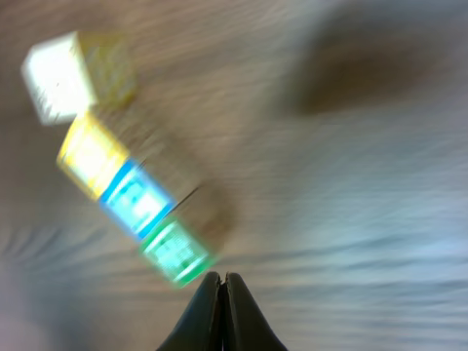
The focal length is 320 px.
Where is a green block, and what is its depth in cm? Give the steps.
Position in the image: (171, 248)
Endpoints: (153, 229), (197, 276)
Apparent size = √((197 − 153)² + (276 − 229)²) = 64 px
Real size ≈ 3.1 cm
Distance = focal length × real size ÷ apparent size = 320 × 3.1 ÷ 64 = 15.5 cm
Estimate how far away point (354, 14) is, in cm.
10.7
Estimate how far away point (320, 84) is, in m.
0.12
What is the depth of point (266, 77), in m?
0.13
